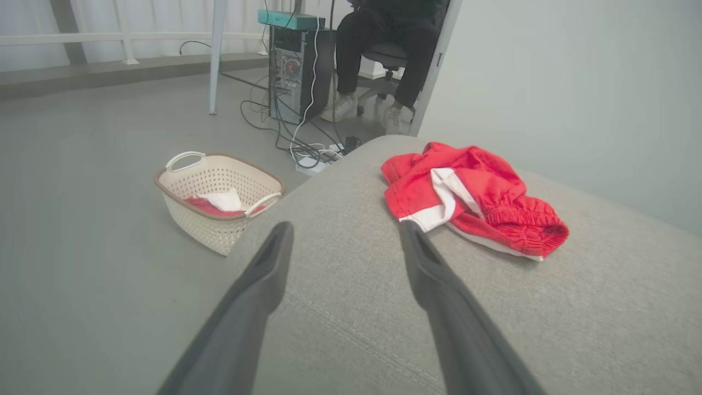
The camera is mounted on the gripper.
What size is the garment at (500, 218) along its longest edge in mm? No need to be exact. 219mm
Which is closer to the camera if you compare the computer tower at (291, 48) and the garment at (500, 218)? the garment
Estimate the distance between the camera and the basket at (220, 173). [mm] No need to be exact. 855mm
